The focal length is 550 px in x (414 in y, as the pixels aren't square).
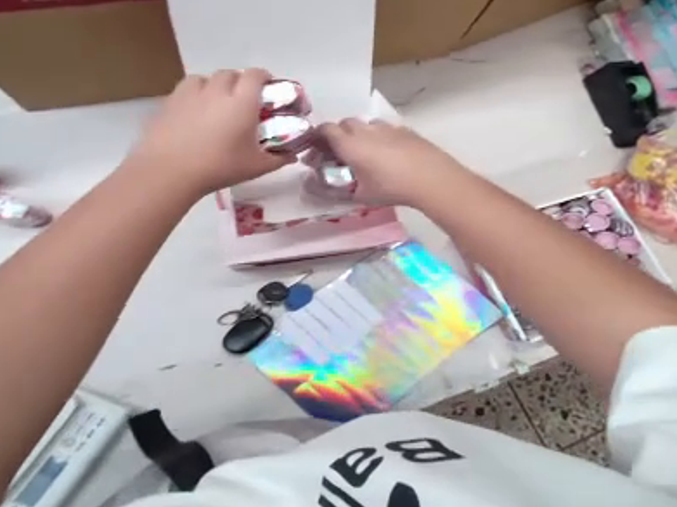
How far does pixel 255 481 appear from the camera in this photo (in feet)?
0.930

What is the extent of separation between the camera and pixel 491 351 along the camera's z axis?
2.224 feet

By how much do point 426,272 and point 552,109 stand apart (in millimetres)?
374

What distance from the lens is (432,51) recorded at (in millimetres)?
710

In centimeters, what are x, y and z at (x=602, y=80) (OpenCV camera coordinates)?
(37.9, -32.4, 70.7)

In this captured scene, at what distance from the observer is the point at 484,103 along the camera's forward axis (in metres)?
0.736

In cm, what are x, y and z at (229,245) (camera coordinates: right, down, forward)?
(-11.9, -1.5, 62.6)

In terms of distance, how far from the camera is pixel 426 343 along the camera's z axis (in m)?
0.672

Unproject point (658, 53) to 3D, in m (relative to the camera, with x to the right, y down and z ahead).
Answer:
(0.454, -0.371, 0.685)

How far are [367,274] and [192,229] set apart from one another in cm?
21.5

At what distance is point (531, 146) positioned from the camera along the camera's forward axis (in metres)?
0.744

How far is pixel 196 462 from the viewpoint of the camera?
36.2 centimetres

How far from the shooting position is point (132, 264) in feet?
1.089

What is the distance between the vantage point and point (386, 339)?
665mm

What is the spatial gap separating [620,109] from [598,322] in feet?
1.813
